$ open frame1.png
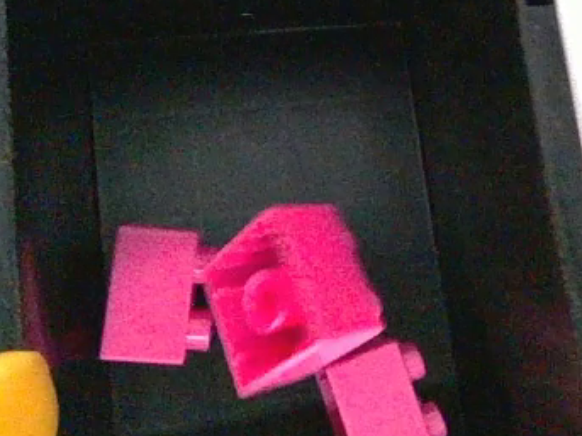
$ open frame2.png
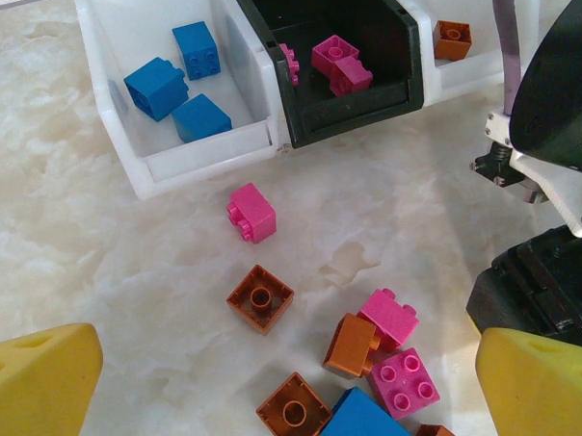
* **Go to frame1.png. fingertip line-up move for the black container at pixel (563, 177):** Right by 4.3 centimeters / up by 0.7 centimeters
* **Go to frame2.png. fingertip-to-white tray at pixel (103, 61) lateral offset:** Left by 13.6 centimeters
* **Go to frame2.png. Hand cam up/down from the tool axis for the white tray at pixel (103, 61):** Up
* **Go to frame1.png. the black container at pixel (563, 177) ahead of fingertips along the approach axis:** 5.1 centimeters
